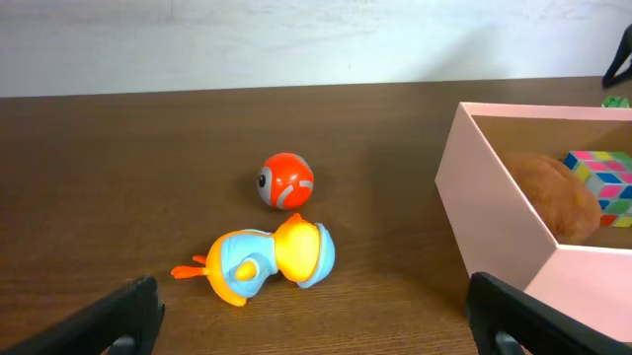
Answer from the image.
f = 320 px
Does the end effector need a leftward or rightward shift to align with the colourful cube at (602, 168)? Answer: Right
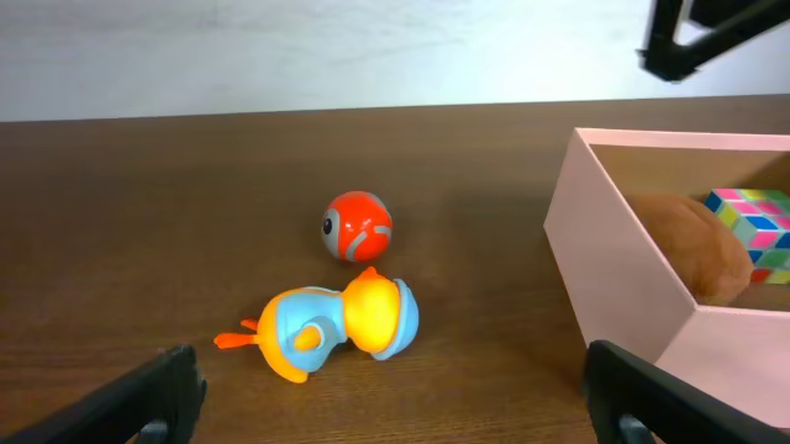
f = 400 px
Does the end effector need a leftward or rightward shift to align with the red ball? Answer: Left
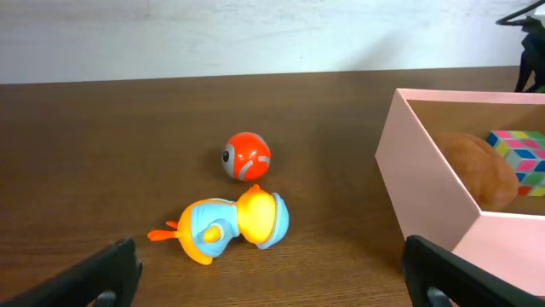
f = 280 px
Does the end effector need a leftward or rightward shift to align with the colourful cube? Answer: Right
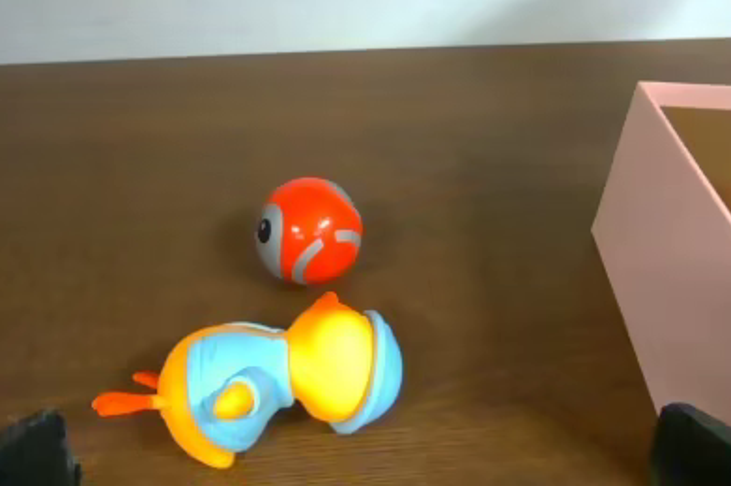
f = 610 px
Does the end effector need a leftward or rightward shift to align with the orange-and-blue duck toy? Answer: Left
